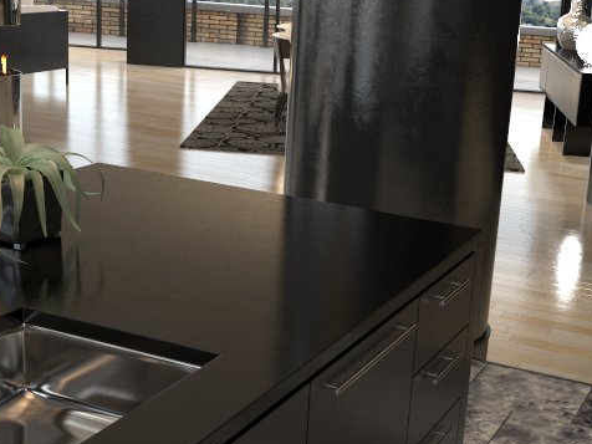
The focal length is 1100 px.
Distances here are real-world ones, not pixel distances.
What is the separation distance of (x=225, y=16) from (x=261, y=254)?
10920mm

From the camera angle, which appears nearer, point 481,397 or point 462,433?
point 462,433

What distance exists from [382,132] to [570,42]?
7.01 m

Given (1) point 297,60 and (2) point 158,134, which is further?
(2) point 158,134

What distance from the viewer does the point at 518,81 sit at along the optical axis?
509 inches

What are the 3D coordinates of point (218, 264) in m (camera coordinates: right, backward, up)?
(-0.16, -2.36, -0.09)

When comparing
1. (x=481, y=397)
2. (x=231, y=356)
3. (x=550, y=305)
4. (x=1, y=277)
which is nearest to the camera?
(x=231, y=356)

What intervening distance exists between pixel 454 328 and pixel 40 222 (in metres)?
1.00

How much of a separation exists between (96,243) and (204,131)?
6.93 m

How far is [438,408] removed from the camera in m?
2.63

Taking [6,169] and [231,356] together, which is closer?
[231,356]

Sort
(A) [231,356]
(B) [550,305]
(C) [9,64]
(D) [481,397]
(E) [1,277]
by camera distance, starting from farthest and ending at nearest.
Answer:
(C) [9,64], (B) [550,305], (D) [481,397], (E) [1,277], (A) [231,356]

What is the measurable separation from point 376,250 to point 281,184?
5203mm

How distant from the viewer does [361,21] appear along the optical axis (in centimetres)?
380

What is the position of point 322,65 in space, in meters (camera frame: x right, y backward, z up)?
(0.10, -3.88, 0.55)

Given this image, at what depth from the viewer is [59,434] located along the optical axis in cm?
197

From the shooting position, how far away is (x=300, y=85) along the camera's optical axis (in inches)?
156

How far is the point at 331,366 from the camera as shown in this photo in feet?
6.42

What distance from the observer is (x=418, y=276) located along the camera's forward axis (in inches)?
92.3

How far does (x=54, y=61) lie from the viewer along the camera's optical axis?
36.5 feet

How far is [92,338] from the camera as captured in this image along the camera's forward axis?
6.54ft

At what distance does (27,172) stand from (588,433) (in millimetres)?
2106

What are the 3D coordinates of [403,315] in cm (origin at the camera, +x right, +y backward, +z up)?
(22, -227, -19)
